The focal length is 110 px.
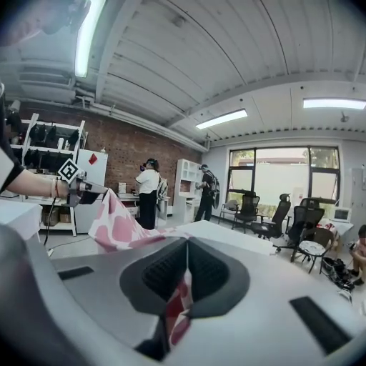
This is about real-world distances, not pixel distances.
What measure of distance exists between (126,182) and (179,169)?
5.396 feet

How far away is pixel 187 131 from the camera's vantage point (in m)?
3.556

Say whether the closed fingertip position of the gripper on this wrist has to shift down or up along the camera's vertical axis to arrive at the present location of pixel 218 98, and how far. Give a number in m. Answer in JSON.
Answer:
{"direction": "up", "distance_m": 1.697}

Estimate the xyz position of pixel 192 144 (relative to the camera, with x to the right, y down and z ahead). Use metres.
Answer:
(0.322, -1.340, 3.557)

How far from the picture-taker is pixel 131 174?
2.726 meters

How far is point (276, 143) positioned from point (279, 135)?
27.0 cm

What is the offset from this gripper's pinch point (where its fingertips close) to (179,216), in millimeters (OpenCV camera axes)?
(-132, 1031, 3239)

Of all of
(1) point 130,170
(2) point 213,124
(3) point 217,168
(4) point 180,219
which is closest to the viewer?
(2) point 213,124

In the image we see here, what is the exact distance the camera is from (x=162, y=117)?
9.251 ft

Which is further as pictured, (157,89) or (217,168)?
(217,168)

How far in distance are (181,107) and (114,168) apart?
2226mm

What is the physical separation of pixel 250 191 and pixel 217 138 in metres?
2.239

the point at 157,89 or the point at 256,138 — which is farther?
the point at 256,138

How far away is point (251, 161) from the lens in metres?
3.210

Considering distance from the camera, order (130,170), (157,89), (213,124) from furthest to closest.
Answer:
(130,170) > (213,124) > (157,89)

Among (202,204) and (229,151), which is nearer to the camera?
(202,204)

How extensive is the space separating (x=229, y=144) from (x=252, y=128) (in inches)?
44.95

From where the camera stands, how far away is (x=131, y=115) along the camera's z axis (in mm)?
2214

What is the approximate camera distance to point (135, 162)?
2.773m

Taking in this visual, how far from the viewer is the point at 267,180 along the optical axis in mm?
2819

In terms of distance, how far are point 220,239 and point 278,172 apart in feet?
10.905

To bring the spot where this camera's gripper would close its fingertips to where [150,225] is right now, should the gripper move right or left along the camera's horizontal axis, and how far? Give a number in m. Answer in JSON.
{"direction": "left", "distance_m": 0.690}

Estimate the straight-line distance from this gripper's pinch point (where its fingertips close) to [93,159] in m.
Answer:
2.239

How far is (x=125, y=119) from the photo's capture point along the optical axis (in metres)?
2.270

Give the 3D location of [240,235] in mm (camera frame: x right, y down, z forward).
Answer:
(479, 445, 780)

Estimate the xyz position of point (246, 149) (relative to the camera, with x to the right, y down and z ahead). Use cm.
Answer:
(223.7, -119.4, 337.1)

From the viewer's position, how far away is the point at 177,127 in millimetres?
3293
